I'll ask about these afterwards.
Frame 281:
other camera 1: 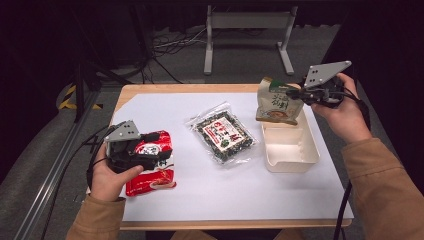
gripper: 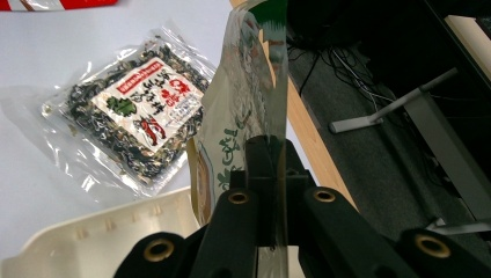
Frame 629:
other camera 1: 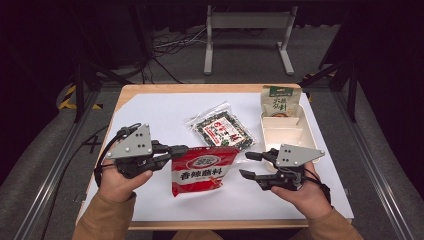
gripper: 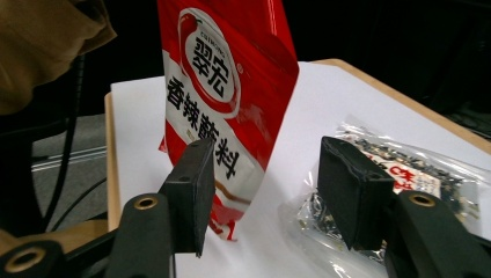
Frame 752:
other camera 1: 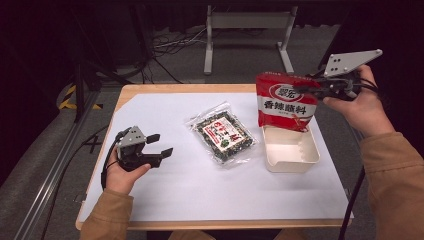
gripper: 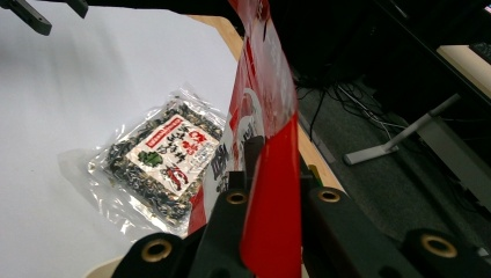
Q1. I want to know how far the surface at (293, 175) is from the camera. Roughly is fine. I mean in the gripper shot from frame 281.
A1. About 0.08 m.

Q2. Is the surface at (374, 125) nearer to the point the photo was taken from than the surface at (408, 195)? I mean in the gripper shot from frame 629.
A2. No.

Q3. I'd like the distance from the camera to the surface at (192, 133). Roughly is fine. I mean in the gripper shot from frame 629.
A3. About 0.19 m.

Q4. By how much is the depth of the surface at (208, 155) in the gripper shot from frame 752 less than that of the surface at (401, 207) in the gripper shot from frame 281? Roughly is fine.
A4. 1.10 m.

